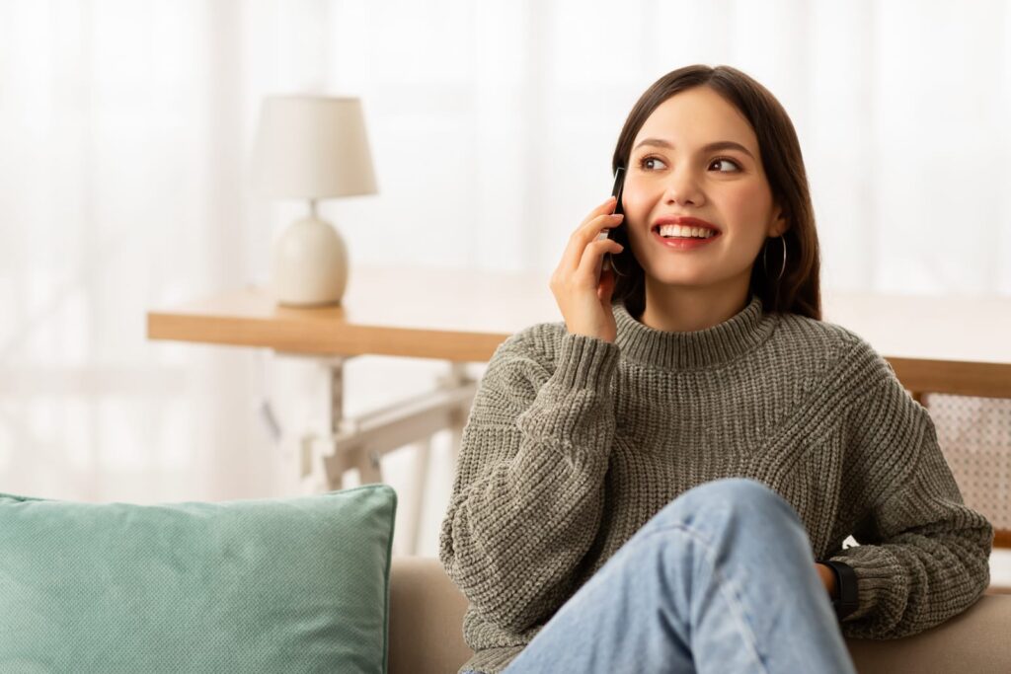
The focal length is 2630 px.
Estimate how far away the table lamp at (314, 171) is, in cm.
333.9
